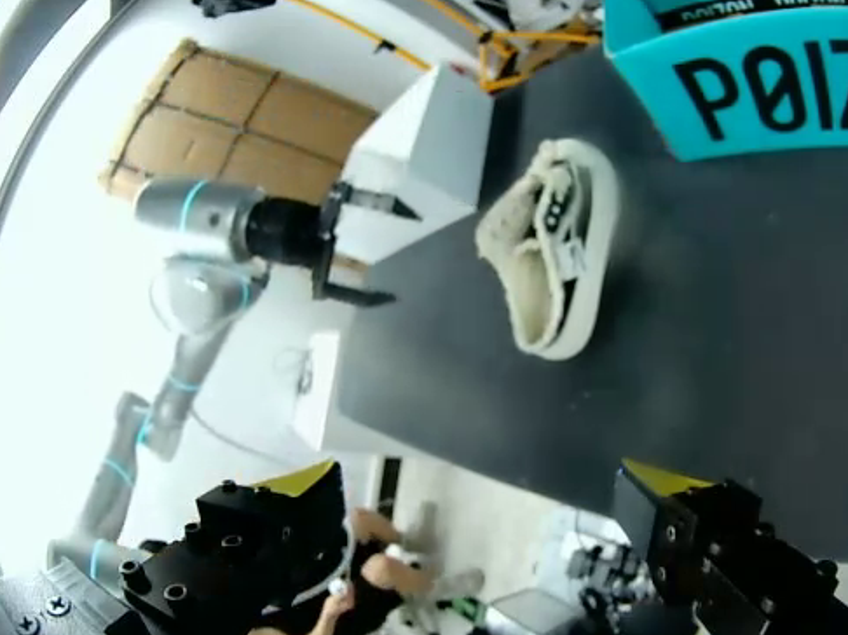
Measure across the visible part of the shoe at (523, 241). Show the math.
True size ≈ 14.0 cm
Edges: (476, 231), (606, 259)
Size in pixels = √((606 − 476)² + (259 − 231)²) = 133 px
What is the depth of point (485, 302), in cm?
50.2
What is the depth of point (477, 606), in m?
1.256
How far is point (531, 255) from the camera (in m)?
0.379
